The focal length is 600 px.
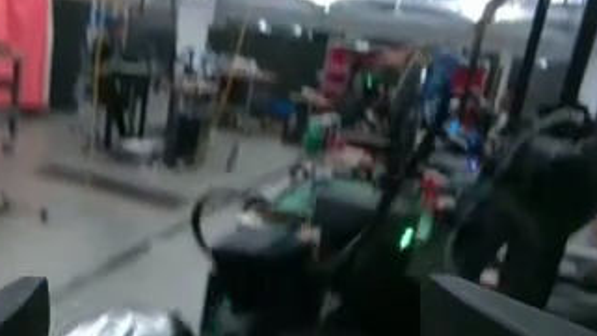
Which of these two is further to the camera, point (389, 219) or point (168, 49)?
point (168, 49)

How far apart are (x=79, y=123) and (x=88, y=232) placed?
7.511 feet

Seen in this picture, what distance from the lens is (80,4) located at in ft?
17.940

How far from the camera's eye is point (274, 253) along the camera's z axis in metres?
0.328

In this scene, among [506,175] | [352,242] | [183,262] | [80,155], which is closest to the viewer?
[352,242]

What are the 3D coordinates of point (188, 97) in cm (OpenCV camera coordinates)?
(-105.4, -67.3, 569.6)

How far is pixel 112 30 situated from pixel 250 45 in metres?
1.303

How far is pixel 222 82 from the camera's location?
18.652 feet

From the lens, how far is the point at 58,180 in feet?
15.550

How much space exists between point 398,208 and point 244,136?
555.0 centimetres

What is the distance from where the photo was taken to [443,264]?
463 mm

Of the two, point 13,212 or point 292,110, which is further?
point 292,110

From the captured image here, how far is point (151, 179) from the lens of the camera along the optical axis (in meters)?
5.202

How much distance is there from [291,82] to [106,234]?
2563 millimetres

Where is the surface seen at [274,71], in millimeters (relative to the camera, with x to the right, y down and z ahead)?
(-246, -892, 5693)

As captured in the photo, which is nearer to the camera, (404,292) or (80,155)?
(404,292)

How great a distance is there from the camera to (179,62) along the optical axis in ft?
18.486

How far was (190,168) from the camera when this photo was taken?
573.9 cm

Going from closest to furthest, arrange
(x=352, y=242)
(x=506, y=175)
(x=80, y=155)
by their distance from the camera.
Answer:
(x=352, y=242), (x=506, y=175), (x=80, y=155)

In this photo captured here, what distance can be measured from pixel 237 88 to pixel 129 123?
3.602ft

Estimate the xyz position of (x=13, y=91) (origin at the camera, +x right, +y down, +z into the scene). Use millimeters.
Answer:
(-2676, -733, 5354)

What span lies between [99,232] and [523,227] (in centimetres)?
358.6

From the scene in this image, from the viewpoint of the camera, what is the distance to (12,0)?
523.4 cm
